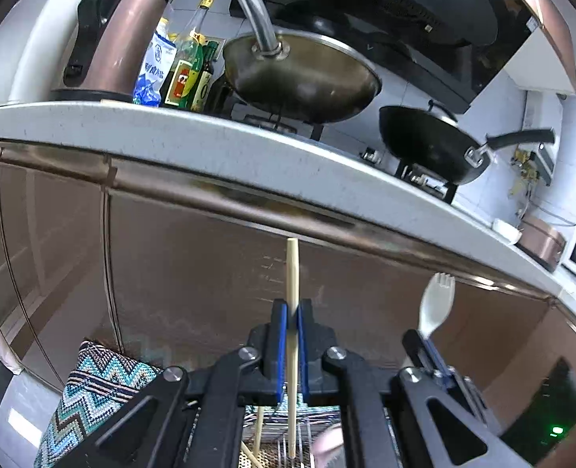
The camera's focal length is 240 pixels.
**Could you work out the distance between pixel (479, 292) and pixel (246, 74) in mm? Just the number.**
544

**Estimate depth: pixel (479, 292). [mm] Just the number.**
303

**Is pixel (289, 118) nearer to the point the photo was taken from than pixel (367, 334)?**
No

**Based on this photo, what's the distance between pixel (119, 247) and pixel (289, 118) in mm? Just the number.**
403

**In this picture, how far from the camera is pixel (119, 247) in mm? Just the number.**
213

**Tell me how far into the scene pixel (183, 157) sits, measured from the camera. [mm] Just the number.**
181

